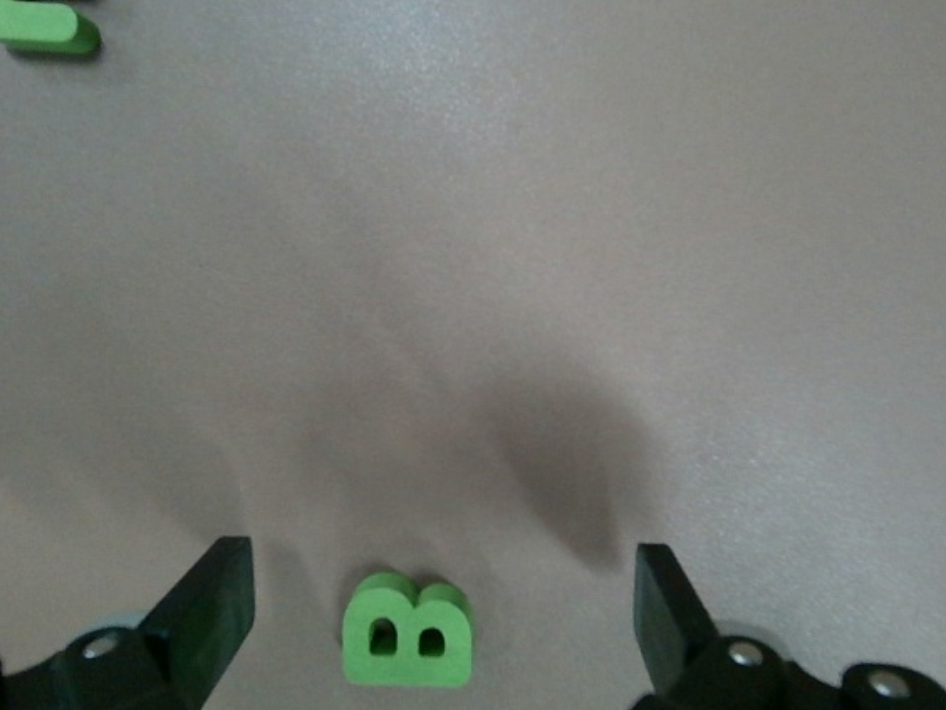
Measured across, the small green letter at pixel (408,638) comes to 3.1 cm.
